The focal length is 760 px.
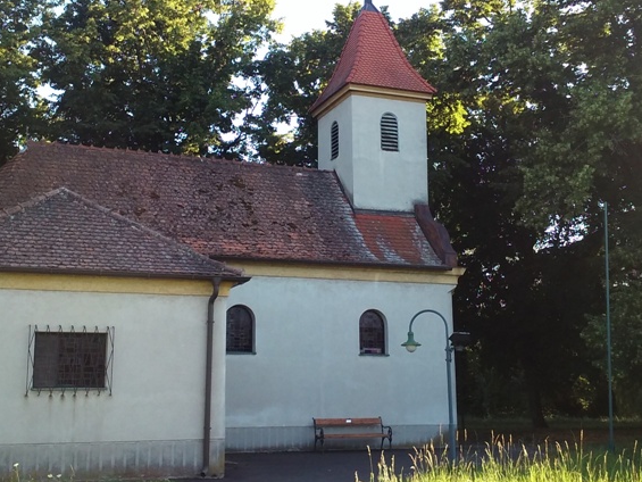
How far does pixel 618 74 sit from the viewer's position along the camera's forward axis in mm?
20777

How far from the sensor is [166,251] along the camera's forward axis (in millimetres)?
15098

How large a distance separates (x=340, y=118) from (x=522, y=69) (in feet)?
18.4

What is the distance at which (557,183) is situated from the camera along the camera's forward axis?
20.6 metres

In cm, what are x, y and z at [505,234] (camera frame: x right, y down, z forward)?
(691, -24, 2909)

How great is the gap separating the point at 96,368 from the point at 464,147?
19.1m

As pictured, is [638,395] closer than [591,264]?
No

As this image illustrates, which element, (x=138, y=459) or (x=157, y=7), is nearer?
(x=138, y=459)

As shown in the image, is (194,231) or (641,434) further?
(641,434)

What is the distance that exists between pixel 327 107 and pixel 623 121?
9271mm

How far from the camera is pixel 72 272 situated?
45.2 ft

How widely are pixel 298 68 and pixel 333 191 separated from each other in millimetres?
8360

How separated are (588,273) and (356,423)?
453 inches

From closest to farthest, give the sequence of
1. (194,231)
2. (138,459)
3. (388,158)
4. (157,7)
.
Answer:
(138,459) < (194,231) < (388,158) < (157,7)

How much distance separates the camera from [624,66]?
68.8 ft

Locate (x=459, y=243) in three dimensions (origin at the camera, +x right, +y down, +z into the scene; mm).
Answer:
(5366, 109, 29880)

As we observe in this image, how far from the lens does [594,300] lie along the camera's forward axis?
2609 cm

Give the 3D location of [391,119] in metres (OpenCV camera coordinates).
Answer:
(2.20, -3.81, 24.03)

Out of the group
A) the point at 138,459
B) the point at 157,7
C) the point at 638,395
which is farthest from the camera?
the point at 638,395

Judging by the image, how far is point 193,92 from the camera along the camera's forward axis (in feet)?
90.4

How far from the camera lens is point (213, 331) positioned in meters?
14.8

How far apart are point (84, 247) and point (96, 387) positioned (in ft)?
8.86

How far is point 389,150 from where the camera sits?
77.7 feet
